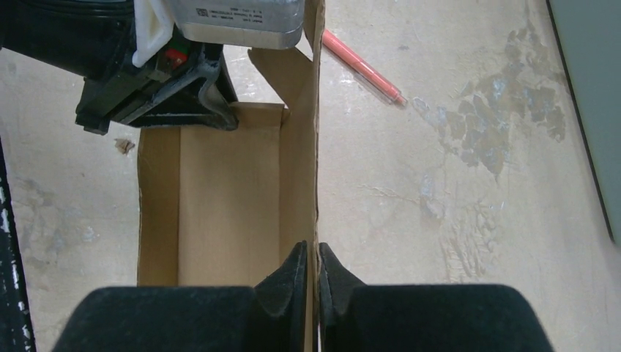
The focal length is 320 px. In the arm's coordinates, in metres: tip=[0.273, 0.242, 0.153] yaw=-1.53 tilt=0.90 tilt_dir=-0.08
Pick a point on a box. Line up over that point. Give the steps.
Box: pixel (227, 182)
Spot straight below the gripper: (291, 221)
Error right in the picture ≈ -0.057 m
Error up in the picture ≈ 0.034 m
Picture right, in the arm's axes = (cos(yaw), sin(yaw)) = (cos(-1.53), sin(-1.53)) = (0.041, -0.999)
Picture up, in the arm's axes = (-sin(yaw), cos(yaw)) = (0.999, 0.041)
Move = error right × picture right + error up × picture up = -0.057 × (0.041, -0.999) + 0.034 × (0.999, 0.041) = (0.032, 0.058) m
Target = tip + move = (0.273, 0.242) + (0.032, 0.058) = (0.305, 0.300) m
Length of the move = √(0.032² + 0.058²) = 0.066 m
Lined up to begin with (within 0.02 m)? 0.066 ≥ 0.02, so no
